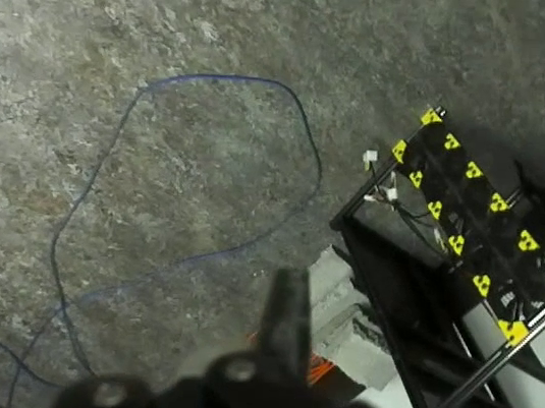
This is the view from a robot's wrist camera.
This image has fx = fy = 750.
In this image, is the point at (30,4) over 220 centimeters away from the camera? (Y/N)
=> N
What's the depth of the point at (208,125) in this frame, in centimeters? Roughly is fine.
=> 159 centimeters from the camera.
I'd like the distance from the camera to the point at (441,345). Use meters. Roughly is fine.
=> That's 1.54 meters.
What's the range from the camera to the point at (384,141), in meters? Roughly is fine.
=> Its depth is about 1.69 meters.
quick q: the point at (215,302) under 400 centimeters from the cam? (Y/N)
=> Y
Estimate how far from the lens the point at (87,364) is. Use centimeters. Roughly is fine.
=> Approximately 188 centimeters.
